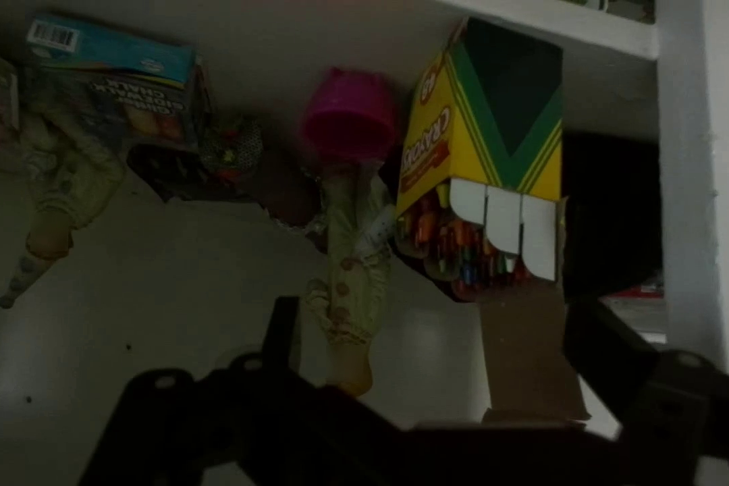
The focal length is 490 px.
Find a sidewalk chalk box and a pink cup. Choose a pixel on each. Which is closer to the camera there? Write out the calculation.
Sidewalk chalk box: pixel (126, 78), depth: about 28.1 cm
Pink cup: pixel (357, 139), depth: about 32.0 cm
Depths: 28.1 < 32.0
Answer: sidewalk chalk box
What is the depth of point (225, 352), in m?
0.554
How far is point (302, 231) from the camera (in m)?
0.441
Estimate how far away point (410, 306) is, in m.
0.611
